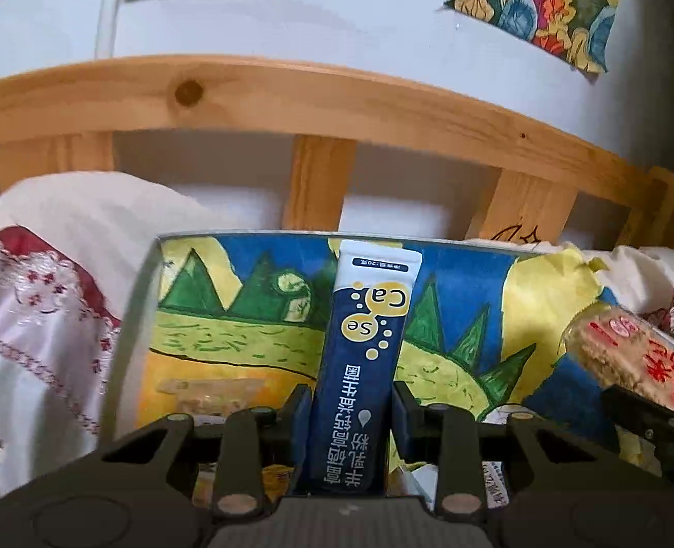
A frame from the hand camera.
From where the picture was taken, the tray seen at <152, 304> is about 222 millimetres away.
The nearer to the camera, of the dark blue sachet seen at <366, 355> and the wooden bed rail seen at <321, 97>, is the dark blue sachet.
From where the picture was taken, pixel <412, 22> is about 287 millimetres away.
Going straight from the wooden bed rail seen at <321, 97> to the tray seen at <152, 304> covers 180 millimetres.
